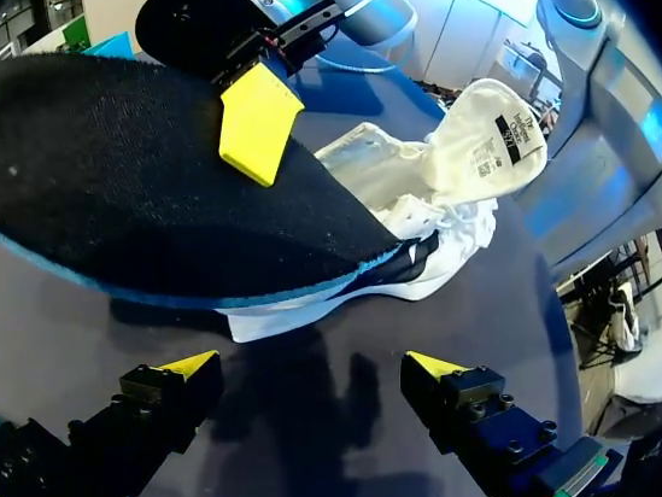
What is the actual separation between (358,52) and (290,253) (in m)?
0.70

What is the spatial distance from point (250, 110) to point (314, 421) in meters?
0.20

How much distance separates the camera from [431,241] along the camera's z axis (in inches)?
6.99

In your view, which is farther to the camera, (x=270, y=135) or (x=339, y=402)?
(x=339, y=402)

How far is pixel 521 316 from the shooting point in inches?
9.13

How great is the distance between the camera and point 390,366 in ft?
0.62

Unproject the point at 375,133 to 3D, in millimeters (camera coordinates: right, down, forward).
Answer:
(26, -66, 135)

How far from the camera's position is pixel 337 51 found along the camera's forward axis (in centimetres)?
50.5

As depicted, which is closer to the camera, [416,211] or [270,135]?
[270,135]

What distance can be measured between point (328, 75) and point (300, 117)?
181 mm

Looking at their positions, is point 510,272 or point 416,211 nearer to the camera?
point 416,211

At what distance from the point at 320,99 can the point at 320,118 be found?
0.205 ft

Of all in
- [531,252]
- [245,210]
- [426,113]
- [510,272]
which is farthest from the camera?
[426,113]

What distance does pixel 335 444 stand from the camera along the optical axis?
0.15 meters

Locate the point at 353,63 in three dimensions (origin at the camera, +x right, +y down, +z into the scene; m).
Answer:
(0.060, -0.425, 0.471)

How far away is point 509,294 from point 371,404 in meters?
0.20

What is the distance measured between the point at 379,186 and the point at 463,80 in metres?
2.84

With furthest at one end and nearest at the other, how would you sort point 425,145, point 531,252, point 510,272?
point 531,252
point 510,272
point 425,145

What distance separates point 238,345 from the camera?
17.7 centimetres

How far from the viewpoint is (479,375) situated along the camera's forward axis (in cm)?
7.4

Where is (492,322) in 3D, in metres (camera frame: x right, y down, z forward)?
(0.172, 0.075, 0.222)

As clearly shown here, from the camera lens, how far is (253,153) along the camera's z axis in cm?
7.2

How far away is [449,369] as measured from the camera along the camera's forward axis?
0.09 metres
